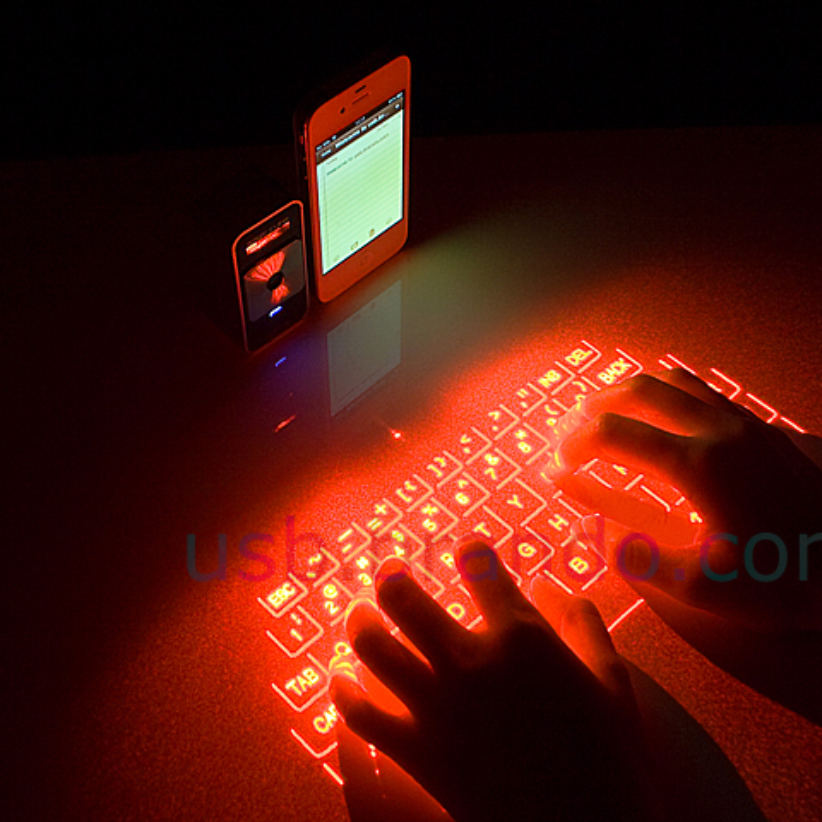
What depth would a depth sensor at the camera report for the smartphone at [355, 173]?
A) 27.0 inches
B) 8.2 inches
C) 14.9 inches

A

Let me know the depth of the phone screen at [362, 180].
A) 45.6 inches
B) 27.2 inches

B

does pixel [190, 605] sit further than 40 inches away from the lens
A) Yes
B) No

B

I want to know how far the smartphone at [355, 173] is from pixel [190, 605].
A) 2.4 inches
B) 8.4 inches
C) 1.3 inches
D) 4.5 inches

B

